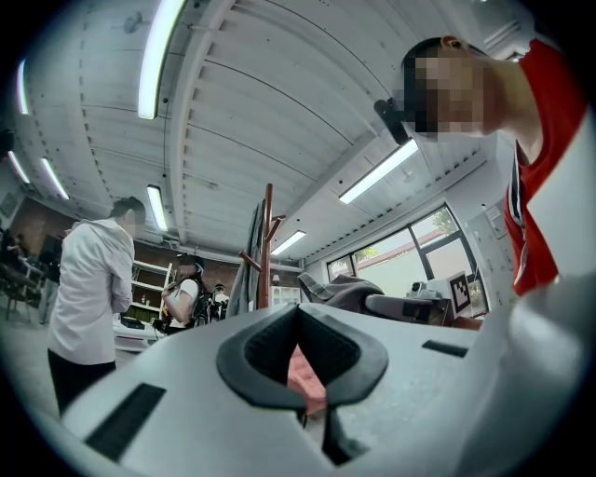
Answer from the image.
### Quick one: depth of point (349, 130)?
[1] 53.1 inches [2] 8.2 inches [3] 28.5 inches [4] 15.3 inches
1

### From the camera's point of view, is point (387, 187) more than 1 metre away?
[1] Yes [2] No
1

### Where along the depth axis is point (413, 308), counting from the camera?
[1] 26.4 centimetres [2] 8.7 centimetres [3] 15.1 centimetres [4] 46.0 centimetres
3

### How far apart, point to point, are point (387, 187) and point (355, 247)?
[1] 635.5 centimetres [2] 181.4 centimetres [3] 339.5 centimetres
2

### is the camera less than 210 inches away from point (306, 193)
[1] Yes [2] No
1

